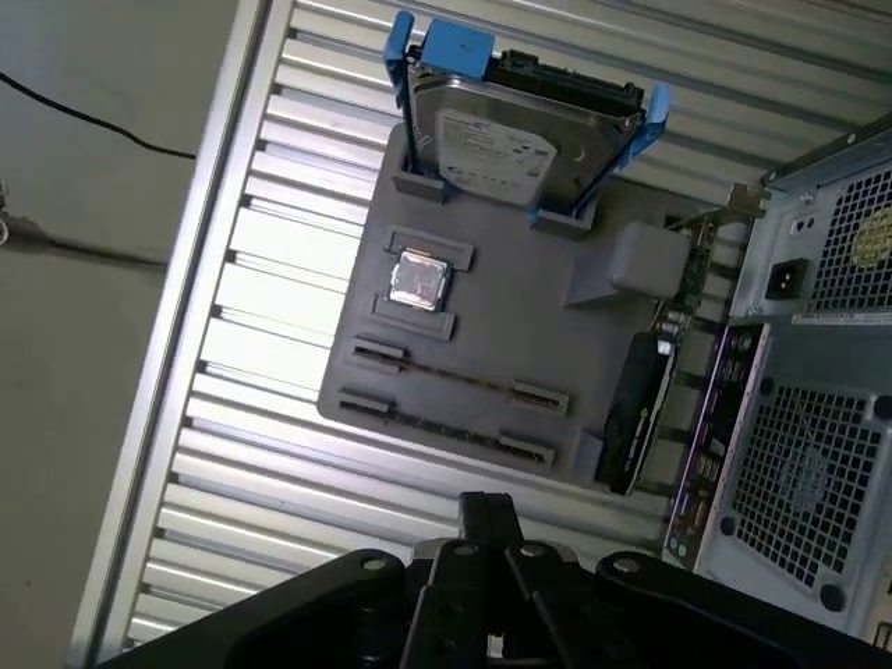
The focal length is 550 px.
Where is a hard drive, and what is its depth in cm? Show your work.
Position in the image: (516, 131)
Endpoints: (395, 88), (630, 159)
Size in pixels = sqrt((630 - 395)^2 + (159 - 88)^2) = 245 px
Real size ≈ 11.0 cm
Depth = focal length * real size / size in pixels = 550 * 11.0 / 245 = 24.7 cm
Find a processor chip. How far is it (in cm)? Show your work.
Position in the image: (420, 278)
Endpoints: (391, 272), (445, 288)
Size in pixels = sqrt((445 - 391)^2 + (288 - 272)^2) = 56 px
Real size ≈ 3.6 cm
Depth = focal length * real size / size in pixels = 550 * 3.6 / 56 = 35.4 cm
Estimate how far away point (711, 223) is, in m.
0.292
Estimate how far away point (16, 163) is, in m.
1.202
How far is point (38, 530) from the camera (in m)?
1.217
